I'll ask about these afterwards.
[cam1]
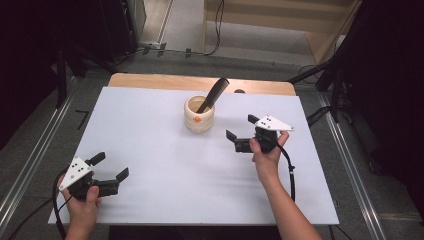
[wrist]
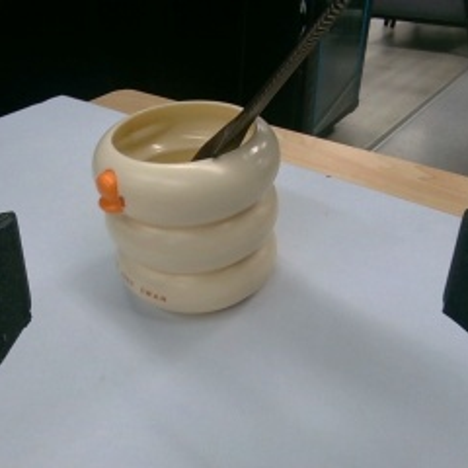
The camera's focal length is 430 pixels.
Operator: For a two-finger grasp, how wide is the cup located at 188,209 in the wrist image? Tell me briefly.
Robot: Just about 9.8 cm.
